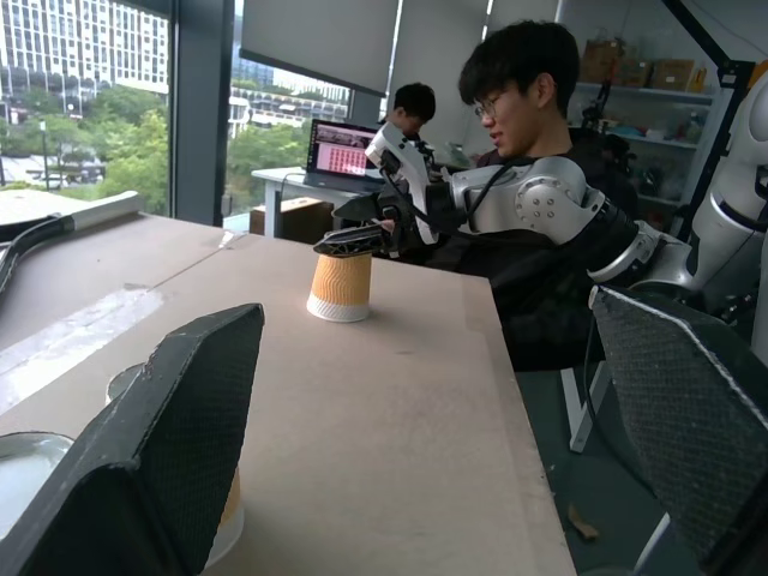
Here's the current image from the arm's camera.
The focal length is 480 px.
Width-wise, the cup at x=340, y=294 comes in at 5.7 centimeters.
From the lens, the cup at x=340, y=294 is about 47.4 centimeters away.
